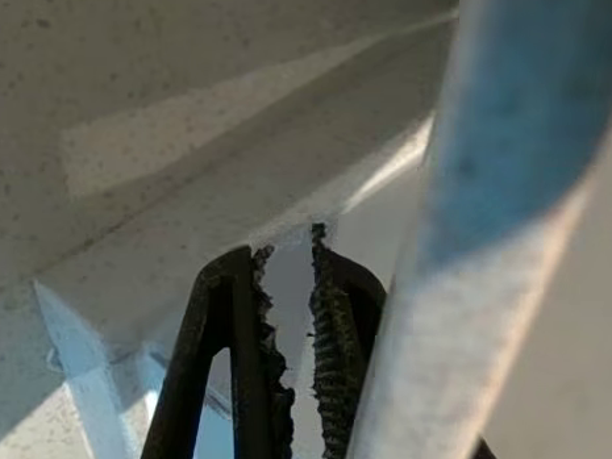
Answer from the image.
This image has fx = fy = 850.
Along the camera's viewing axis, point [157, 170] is 322 millimetres out.
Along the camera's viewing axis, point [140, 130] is 307 millimetres out.
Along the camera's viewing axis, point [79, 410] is 346 millimetres out.
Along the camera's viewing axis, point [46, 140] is 279 millimetres out.
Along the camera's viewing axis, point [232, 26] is 318 millimetres out.
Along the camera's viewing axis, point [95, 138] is 294 millimetres out.
